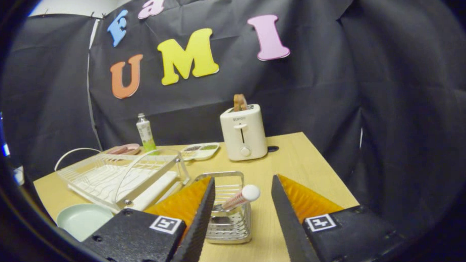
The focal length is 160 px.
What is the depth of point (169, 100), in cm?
81.1
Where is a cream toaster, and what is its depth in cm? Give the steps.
Position in the image: (242, 127)
Opposite edges: (223, 137), (264, 129)
Size in pixels = √((264 - 223)² + (137 - 129)²) = 42 px
Actual size ≈ 11.8 cm
Distance = focal length × actual size / size in pixels = 160 × 11.8 / 42 = 45.0 cm
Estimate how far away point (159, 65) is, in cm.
79.6
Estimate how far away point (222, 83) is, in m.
0.774
